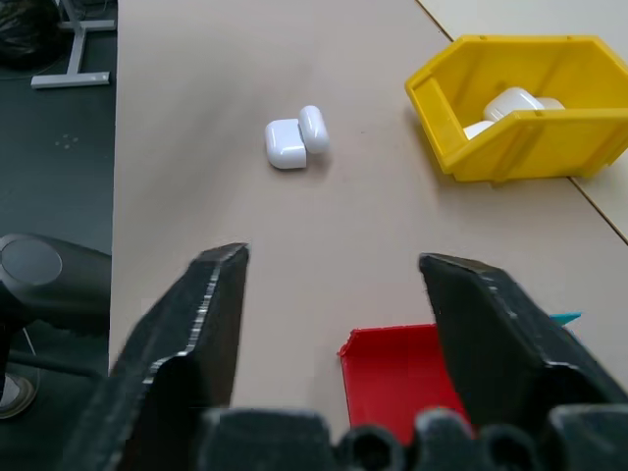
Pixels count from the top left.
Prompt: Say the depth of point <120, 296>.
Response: About 9.7 inches.

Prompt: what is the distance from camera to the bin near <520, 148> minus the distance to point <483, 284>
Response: Depth difference is 8.5 inches.

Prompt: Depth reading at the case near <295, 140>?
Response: Roughly 12.3 inches from the viewpoint.

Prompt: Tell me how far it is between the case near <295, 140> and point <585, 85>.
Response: I'd say 10.8 inches.

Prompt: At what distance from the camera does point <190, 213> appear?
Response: I'd say 11.4 inches.

